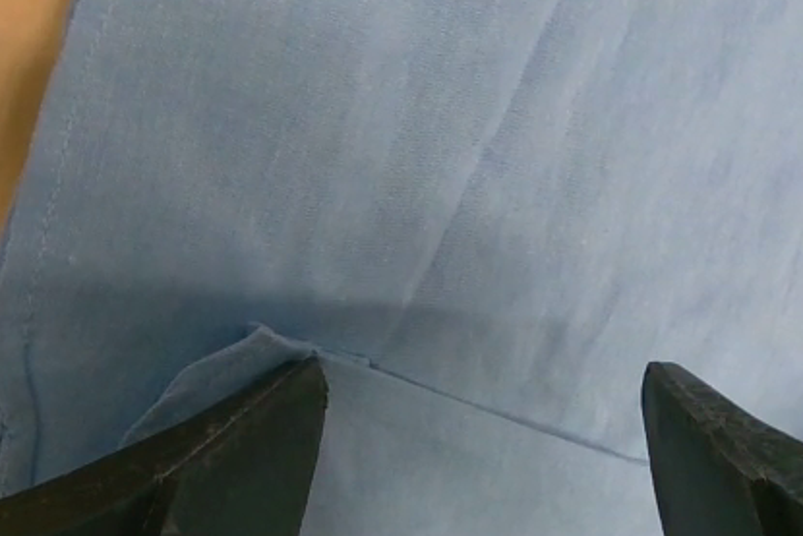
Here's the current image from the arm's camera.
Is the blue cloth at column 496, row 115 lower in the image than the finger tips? No
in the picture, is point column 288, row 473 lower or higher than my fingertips Lower
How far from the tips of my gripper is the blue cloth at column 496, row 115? Around 2.3 in
